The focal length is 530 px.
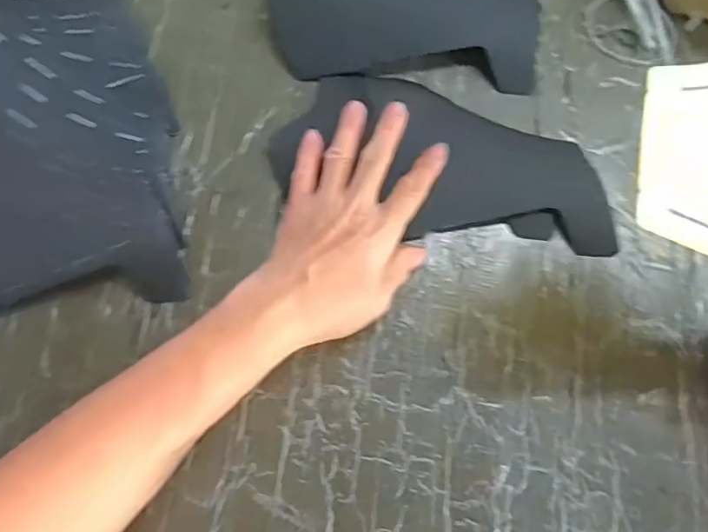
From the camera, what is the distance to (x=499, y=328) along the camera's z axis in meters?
0.347

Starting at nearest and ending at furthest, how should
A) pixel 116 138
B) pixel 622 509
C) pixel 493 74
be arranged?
pixel 622 509 → pixel 116 138 → pixel 493 74

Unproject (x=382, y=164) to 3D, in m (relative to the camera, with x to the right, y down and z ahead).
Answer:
(0.018, -0.064, 0.337)

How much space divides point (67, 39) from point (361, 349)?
0.303m

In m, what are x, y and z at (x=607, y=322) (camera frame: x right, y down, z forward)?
(0.163, 0.036, 0.350)

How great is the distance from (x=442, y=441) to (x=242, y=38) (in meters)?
0.322

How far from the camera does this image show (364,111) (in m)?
0.362

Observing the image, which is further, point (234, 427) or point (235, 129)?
point (235, 129)

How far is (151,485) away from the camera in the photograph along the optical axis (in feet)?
0.899

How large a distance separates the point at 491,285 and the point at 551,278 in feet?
0.133

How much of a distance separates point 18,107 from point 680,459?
0.467m

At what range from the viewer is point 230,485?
32.1 centimetres

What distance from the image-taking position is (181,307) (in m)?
0.353

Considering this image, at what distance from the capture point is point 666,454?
32.4 cm

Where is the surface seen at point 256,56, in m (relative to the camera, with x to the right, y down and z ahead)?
(-0.074, -0.159, 0.398)

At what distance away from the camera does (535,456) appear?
328 mm

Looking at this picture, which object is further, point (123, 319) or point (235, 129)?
point (235, 129)

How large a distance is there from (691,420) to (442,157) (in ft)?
0.729

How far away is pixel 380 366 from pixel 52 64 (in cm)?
30.7

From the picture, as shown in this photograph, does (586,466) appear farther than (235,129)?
No

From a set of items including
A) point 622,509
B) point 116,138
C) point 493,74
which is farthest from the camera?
point 493,74

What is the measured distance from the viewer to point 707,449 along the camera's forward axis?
327 mm

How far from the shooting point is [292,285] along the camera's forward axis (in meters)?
0.298
